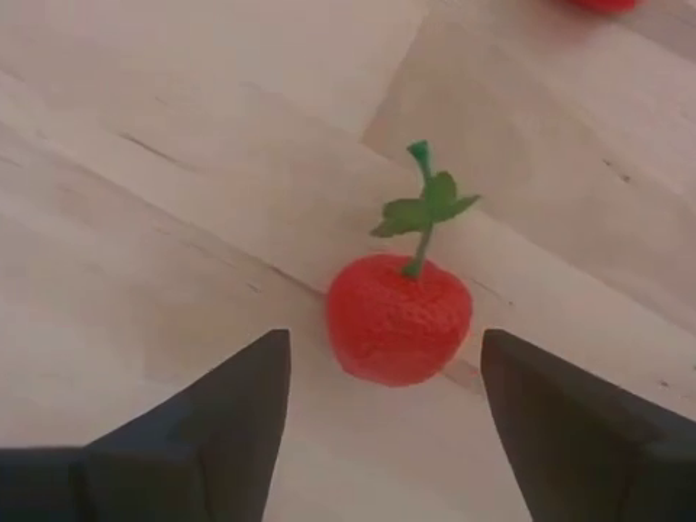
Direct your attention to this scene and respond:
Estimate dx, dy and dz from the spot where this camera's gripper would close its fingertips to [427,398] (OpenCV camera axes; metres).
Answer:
(0.016, 0.027, 0.048)

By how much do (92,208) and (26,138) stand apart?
2.7 cm

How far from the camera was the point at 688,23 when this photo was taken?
0.16 m

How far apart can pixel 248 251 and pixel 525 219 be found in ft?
0.30

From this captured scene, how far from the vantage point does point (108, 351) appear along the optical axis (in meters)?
0.14

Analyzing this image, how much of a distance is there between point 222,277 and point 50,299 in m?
0.05

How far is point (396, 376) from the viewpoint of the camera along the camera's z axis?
132 millimetres

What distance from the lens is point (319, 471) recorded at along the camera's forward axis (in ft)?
0.52

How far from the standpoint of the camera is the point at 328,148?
0.15 m

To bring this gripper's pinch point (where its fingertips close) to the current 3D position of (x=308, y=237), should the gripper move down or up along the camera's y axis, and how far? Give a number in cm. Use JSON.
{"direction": "up", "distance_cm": 2.7}

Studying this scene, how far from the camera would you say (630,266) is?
6.30 inches

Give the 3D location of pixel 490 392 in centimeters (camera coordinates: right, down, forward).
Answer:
(3.1, 2.9, 10.2)

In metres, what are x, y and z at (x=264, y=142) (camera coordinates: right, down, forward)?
(-0.025, -0.036, 0.144)

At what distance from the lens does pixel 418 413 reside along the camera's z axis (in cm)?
15.8

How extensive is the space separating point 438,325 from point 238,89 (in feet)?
0.30

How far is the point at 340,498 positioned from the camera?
0.16 m

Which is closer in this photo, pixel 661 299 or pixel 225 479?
pixel 225 479

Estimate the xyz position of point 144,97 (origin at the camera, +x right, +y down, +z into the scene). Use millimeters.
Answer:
(-60, -48, 139)

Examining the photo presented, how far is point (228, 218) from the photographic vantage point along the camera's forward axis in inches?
5.71

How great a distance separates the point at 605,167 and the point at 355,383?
0.11 meters

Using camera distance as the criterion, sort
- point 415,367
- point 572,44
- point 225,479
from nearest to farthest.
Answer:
point 225,479
point 415,367
point 572,44

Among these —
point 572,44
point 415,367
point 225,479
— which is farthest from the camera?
point 572,44

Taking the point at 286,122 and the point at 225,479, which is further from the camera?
the point at 286,122

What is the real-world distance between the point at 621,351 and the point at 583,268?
0.109ft

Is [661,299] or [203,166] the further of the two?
[661,299]

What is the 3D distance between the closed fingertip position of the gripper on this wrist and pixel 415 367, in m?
0.02

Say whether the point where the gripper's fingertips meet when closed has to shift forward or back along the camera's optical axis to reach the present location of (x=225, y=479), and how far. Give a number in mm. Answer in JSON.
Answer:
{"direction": "back", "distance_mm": 45}
